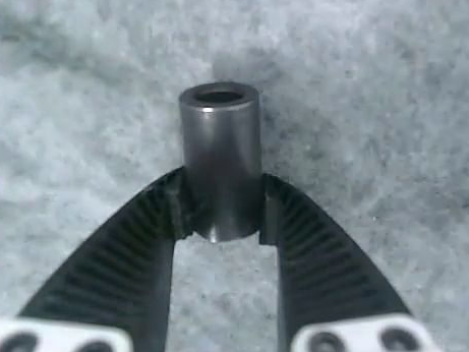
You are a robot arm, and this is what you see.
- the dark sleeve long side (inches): 1.5
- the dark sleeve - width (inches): 0.7
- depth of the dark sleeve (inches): 4.0
